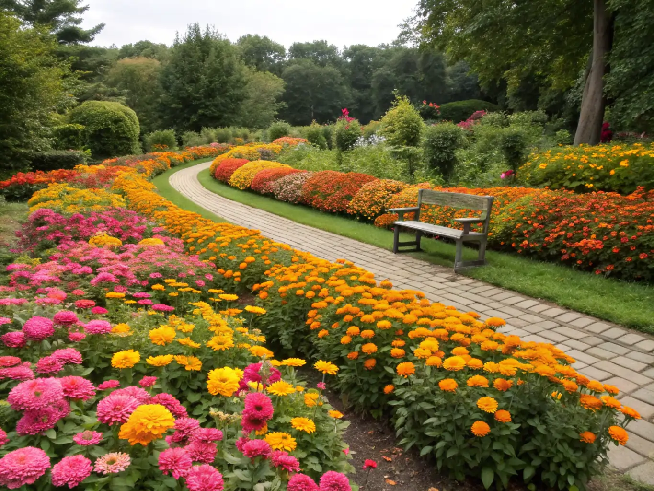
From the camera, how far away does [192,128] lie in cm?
3266

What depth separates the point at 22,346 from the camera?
76.3 inches

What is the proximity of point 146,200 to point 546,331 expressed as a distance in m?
6.83

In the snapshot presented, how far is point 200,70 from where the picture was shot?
3228cm

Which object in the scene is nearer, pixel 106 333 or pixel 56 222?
pixel 106 333

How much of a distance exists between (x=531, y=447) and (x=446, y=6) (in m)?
14.5

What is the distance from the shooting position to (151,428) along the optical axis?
4.11ft

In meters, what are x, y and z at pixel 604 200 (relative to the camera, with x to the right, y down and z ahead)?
(3.85, -0.62, 5.95)

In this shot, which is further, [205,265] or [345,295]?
[205,265]

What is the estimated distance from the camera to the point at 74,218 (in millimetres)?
5453

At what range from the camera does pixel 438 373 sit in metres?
2.27

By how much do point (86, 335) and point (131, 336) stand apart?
197 mm

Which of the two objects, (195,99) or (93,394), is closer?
(93,394)

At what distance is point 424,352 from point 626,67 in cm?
991

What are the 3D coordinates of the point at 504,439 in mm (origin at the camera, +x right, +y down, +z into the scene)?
(838, 916, 2027)

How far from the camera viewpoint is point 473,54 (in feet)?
43.9

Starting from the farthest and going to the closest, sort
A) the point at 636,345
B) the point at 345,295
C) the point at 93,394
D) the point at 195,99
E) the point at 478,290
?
the point at 195,99
the point at 478,290
the point at 636,345
the point at 345,295
the point at 93,394

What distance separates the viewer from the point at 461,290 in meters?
5.08

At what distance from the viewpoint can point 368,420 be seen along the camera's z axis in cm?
275

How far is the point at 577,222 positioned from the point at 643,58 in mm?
5619

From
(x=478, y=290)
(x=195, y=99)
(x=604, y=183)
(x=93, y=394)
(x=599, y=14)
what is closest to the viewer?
(x=93, y=394)

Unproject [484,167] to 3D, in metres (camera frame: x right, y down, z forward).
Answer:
(4.29, -2.13, 11.68)

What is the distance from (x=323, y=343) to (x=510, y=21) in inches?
448
